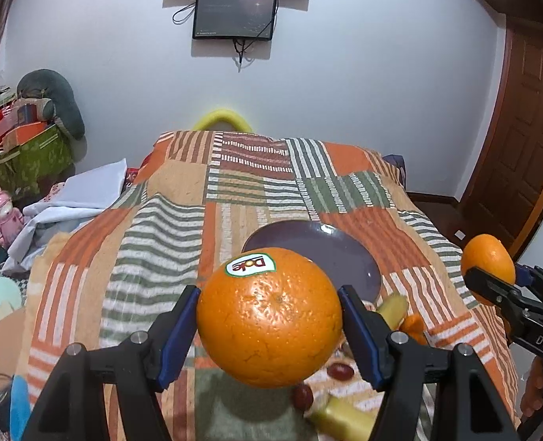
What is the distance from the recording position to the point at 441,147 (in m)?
1.50

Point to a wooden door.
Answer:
(526, 138)

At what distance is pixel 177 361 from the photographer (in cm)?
7.1

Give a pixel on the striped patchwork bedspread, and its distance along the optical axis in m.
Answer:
(159, 248), 0.303 m

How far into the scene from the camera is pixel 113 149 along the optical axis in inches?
47.59

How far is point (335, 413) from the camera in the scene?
15.6 centimetres

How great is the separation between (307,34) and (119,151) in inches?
49.94

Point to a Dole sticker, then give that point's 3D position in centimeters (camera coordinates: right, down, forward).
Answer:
[251,265], at (-0.8, 1.9, 9.8)

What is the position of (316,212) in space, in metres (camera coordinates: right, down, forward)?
(0.090, -0.015, 0.476)

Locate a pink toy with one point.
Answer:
[3,217]

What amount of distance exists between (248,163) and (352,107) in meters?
1.06

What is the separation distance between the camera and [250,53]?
3.426 feet

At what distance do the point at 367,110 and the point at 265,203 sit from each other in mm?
1217

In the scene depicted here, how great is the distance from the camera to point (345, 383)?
0.657 feet

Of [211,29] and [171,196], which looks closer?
[171,196]

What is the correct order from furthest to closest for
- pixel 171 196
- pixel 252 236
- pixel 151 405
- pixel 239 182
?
1. pixel 239 182
2. pixel 171 196
3. pixel 252 236
4. pixel 151 405

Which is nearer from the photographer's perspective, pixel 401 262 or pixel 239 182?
pixel 401 262

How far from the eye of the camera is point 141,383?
0.158ft

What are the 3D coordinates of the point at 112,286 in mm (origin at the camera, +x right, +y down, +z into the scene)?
(-191, 78, 238)

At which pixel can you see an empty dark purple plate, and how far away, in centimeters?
[332, 256], 34.8 centimeters

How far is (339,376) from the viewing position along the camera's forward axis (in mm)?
205

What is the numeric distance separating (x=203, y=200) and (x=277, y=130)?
3.382 feet
